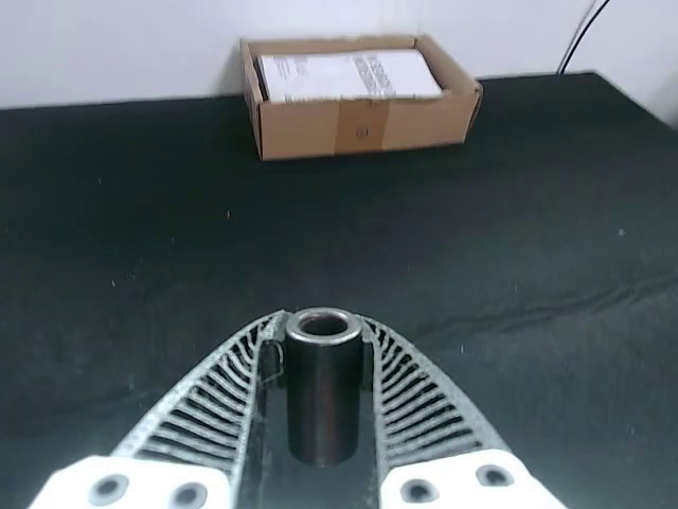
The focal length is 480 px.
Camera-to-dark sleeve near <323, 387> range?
5 in.
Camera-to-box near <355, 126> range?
15 in.
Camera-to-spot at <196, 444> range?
3 in.
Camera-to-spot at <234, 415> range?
4 in.
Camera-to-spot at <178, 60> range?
16 in.
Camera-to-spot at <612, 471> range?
9 in.
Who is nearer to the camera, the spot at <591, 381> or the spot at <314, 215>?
The spot at <591, 381>.
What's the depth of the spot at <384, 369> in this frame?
4 in.
